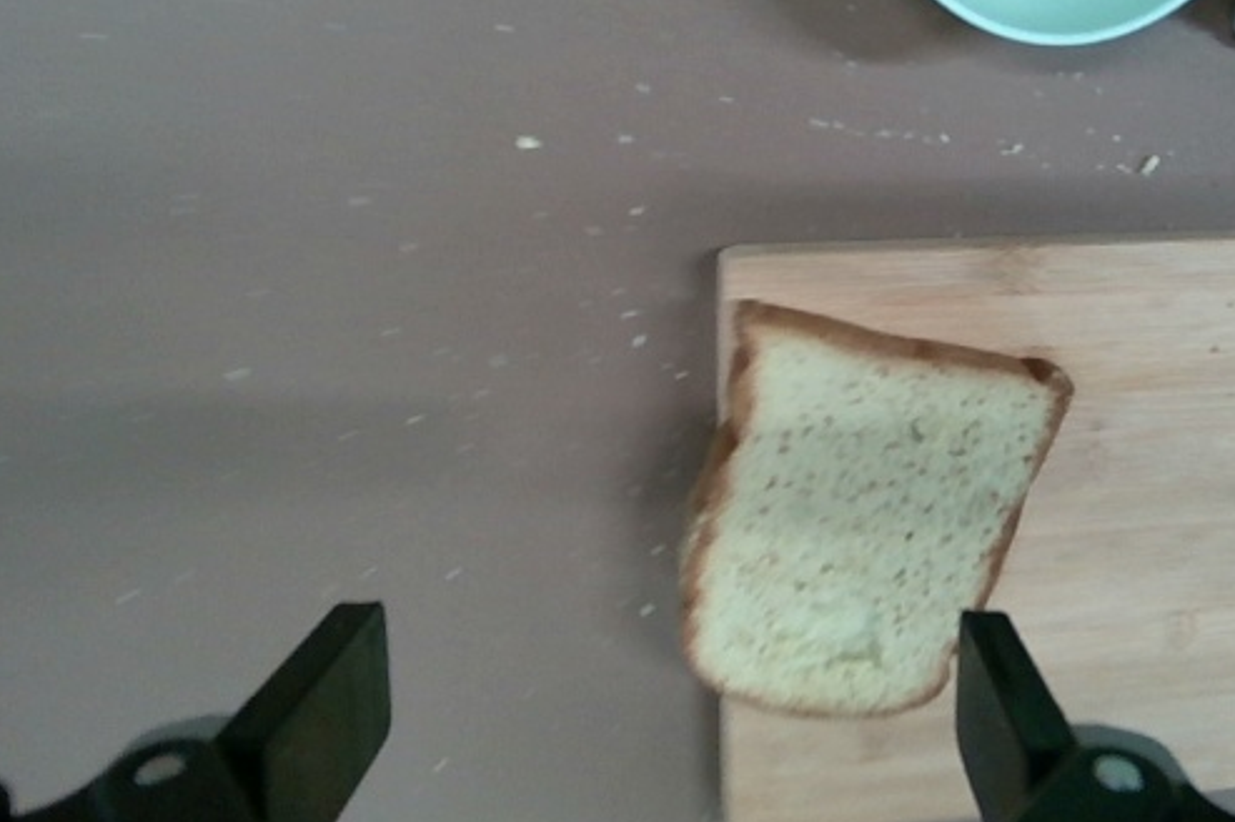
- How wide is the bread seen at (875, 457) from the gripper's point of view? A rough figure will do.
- ~4 in.
